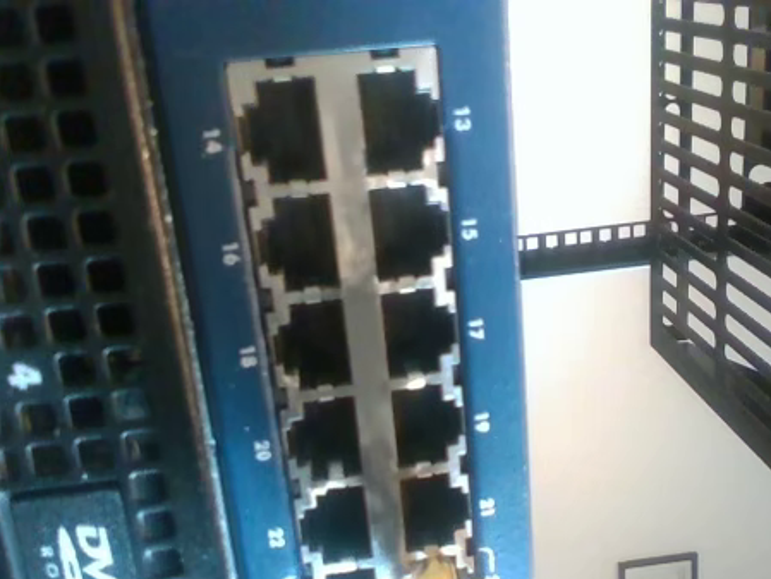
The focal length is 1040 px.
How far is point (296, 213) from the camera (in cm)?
13.6
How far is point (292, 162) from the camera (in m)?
0.132
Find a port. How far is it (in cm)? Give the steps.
Location: (399, 110)
Opposite edges: (395, 70), (405, 169)
Apparent size = sqrt((405 - 395)**2 + (169 - 70)**2) = 100 px
Real size ~ 1.2 cm
Depth = focal length * real size / apparent size = 1040 * 1.2 / 100 = 12.5 cm
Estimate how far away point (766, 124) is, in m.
0.423
